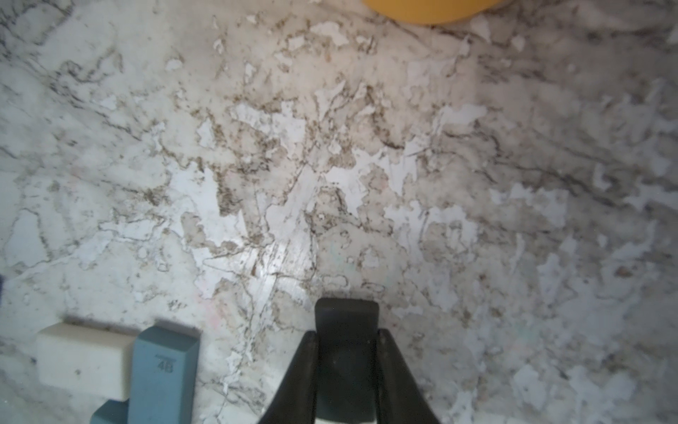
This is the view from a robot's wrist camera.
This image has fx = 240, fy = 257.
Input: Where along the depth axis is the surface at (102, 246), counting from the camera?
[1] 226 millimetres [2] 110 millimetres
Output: [2]
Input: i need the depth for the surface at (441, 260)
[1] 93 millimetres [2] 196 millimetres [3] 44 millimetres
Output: [1]
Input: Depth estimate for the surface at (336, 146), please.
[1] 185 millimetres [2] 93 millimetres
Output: [2]
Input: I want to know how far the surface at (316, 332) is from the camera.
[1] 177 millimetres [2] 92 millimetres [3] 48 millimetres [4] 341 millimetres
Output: [2]
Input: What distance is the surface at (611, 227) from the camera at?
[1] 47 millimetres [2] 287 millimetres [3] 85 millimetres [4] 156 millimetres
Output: [3]
